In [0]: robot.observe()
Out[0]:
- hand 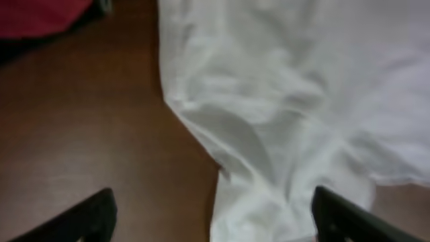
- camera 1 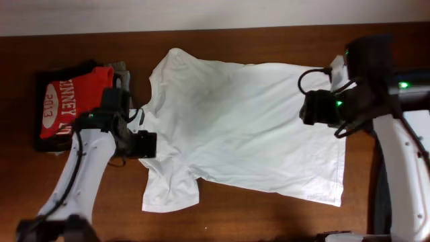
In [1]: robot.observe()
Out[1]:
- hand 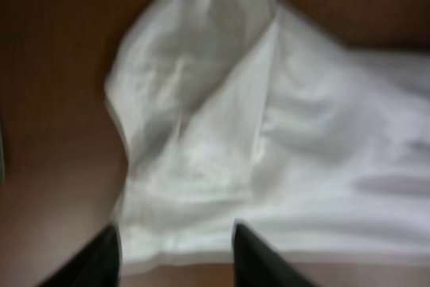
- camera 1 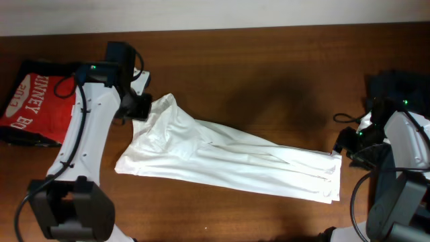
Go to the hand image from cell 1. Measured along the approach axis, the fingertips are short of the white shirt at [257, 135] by 15 cm.
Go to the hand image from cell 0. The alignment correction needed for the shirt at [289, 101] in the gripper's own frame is 7 cm right and 0 cm up.
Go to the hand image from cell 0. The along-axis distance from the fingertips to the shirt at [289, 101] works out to 11 cm.
